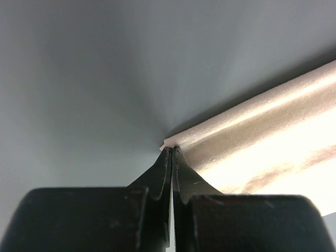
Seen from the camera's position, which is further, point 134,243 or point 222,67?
point 222,67

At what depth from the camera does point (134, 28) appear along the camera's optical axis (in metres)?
0.097

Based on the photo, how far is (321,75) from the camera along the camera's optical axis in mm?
123

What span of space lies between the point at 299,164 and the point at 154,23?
0.159 m

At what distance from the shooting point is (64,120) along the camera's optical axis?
0.125 m

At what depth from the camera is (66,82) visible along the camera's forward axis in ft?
0.359

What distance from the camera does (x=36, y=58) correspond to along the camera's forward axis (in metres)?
0.100

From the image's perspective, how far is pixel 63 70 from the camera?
4.14 inches

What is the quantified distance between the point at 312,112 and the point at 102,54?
0.138 m

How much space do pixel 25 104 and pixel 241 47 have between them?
0.406 ft

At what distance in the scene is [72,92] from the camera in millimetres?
114

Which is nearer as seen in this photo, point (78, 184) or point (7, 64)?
point (7, 64)

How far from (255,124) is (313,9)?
0.229ft

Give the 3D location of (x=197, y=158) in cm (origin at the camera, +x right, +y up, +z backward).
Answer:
(1.9, -2.3, -15.1)

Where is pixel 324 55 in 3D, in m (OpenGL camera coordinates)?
(0.090, 0.041, -0.118)

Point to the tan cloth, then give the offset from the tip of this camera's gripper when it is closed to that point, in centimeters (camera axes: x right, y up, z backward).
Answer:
[262, 136], offset (6.4, 1.2, 0.4)

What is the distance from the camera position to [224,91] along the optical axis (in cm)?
12.5

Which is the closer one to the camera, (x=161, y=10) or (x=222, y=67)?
(x=161, y=10)
